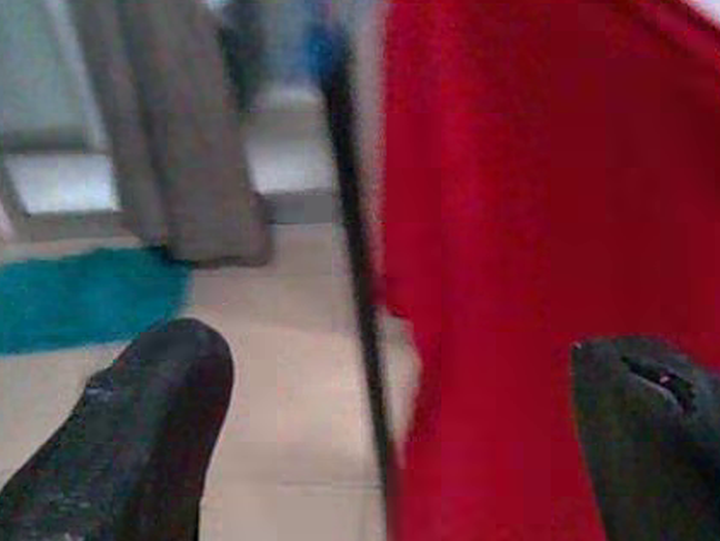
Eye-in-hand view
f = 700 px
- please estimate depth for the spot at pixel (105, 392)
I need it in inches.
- Approximately 3 inches.
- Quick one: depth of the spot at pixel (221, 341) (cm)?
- Roughly 10 centimetres.
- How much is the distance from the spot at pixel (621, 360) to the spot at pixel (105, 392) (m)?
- ~0.06 metres
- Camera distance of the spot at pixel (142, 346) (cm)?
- About 9 centimetres from the camera.
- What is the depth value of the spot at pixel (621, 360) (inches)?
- That's 3 inches.
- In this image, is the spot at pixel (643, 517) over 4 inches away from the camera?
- no
